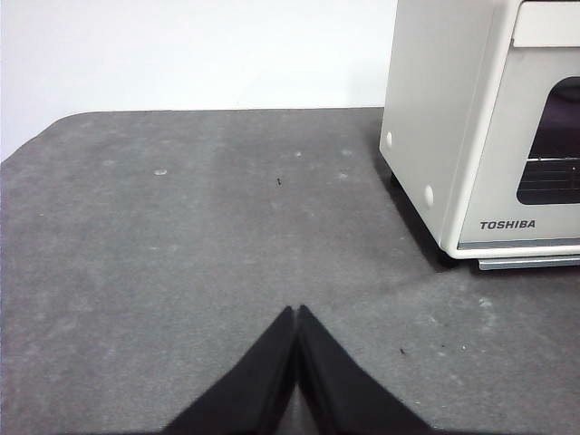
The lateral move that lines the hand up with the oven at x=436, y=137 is 11 centimeters to the right.
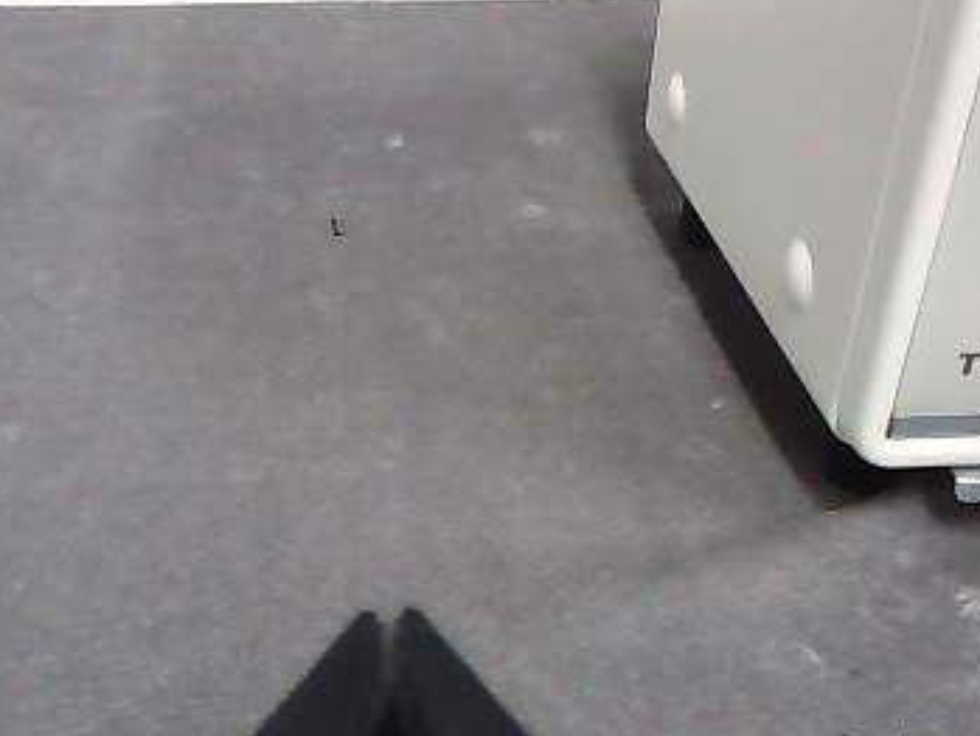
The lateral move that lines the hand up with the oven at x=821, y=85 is 11 centimeters to the right.
